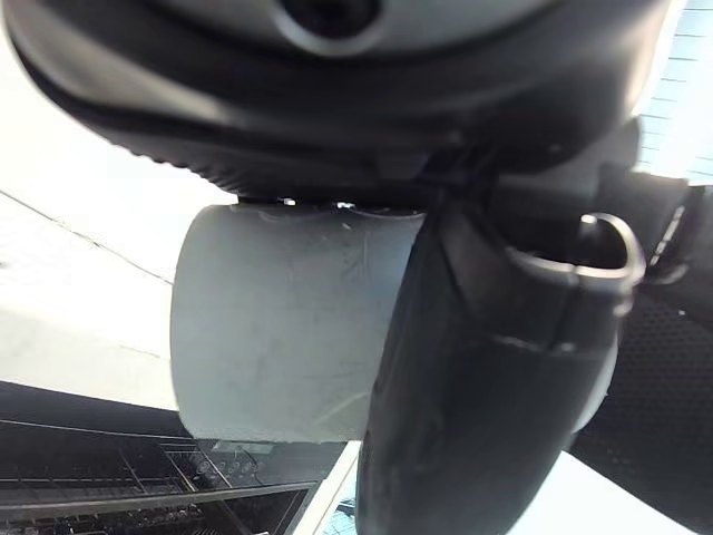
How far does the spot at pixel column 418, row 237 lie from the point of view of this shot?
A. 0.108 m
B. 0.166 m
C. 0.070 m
C
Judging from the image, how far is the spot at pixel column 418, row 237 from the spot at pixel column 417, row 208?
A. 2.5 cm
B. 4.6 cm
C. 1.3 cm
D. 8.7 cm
C
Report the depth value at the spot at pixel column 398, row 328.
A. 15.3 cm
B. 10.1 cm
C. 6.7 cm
C
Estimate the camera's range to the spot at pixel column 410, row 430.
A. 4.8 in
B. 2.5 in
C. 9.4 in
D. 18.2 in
B
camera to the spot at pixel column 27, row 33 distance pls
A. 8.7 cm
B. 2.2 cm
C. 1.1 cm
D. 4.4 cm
D
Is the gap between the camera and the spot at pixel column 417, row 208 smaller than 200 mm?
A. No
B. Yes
B
